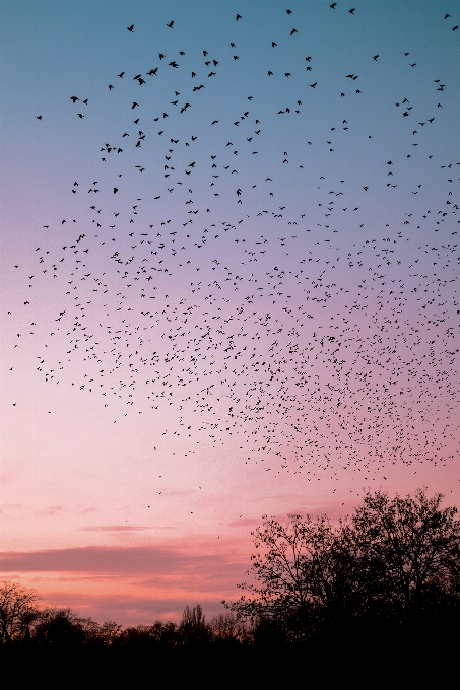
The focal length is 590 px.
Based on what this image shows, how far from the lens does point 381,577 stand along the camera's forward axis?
43.6 meters

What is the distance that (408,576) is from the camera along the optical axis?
43906 millimetres

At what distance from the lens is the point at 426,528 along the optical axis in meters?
45.4

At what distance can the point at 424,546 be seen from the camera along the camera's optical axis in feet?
148

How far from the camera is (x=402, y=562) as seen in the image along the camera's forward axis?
44406mm

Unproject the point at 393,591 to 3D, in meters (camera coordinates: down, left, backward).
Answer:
(18.07, -12.00, -43.34)

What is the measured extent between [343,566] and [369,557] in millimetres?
2085

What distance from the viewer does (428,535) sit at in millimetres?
45250

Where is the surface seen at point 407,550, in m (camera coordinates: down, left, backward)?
(15.67, -13.54, -45.00)

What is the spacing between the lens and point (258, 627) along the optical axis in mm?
46906

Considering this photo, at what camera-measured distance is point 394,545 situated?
44938 mm

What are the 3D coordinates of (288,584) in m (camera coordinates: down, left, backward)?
(18.73, -4.59, -46.06)

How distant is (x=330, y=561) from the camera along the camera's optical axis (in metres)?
46.3

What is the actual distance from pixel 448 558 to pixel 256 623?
16.3 m

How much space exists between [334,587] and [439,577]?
7792 mm

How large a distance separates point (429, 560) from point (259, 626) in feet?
46.5
